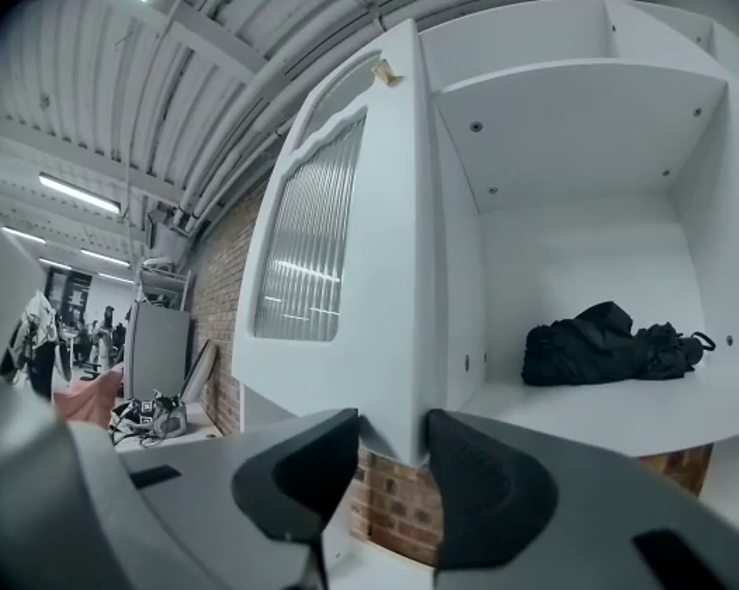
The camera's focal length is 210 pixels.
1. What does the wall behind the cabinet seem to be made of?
It seems to be made of bricks.
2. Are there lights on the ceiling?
Yes, there are.
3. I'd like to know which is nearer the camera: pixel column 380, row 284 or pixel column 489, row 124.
pixel column 380, row 284
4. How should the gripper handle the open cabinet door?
Hold it by the edge of its frame and swing it slowly, keeping pressure off the ribbed panel.
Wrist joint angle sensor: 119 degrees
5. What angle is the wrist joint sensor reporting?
The wrist joint sensor reports 119 degrees.
